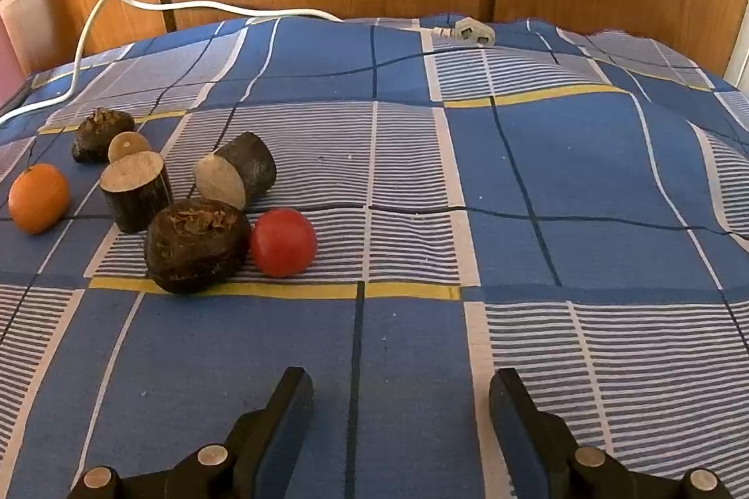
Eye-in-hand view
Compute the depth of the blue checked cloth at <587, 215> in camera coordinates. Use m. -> 0.186 m
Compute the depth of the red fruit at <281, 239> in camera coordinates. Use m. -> 0.144 m
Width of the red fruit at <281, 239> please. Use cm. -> 2.5 cm
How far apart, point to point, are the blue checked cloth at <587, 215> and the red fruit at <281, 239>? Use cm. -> 14.3 cm
